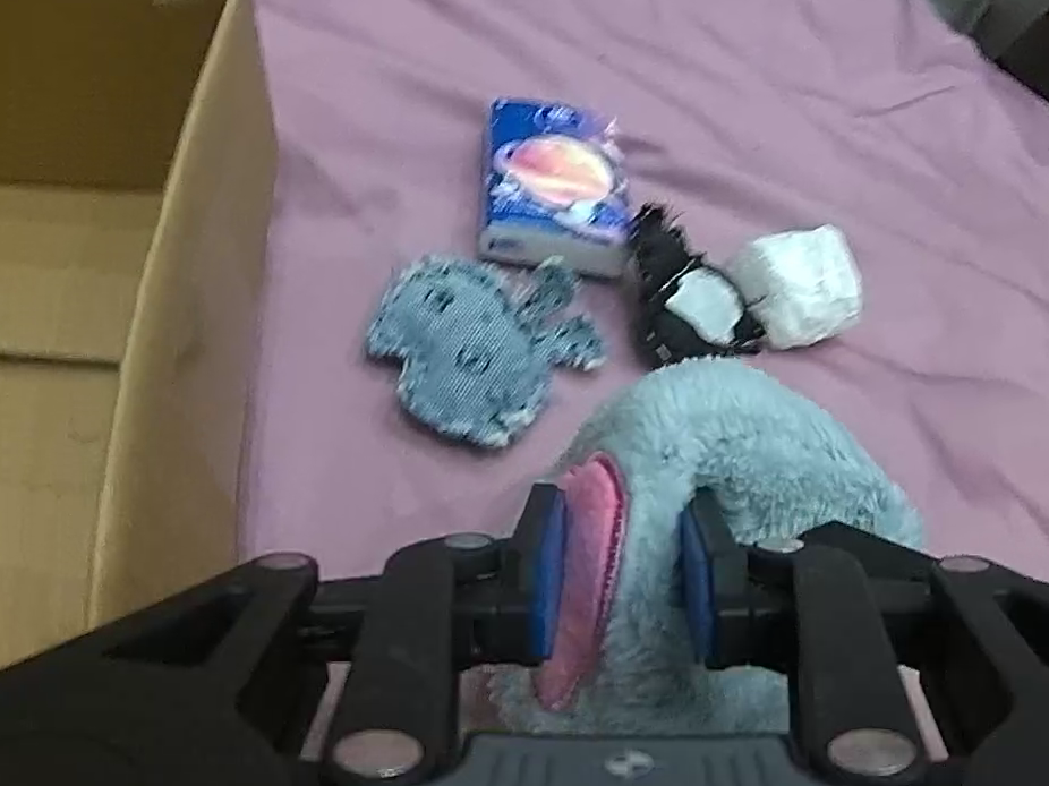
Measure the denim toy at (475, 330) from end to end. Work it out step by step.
Physical size ≈ 6.1 cm
Edge pixels: (415, 262), (544, 408)
Apparent size = sqrt((544 - 415)^2 + (408 - 262)^2) = 195 px
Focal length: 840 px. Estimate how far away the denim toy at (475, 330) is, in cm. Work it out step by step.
Distance = focal length * physical size / apparent size = 840 * 6.1 / 195 = 26.3 cm
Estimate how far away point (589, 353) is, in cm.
26.2
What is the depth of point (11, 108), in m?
0.207
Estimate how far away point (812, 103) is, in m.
0.406
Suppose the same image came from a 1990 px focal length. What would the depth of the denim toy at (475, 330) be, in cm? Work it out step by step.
Distance = focal length * physical size / apparent size = 1990 * 6.1 / 195 = 62.3 cm
